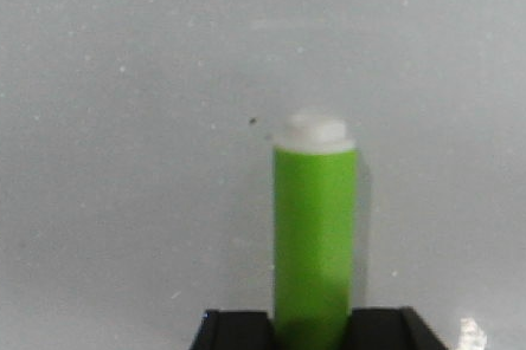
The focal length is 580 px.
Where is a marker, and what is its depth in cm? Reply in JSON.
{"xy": [313, 153], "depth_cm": 9.7}
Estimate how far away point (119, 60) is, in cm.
11.5
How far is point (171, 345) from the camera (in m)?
0.129
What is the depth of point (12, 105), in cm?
11.8
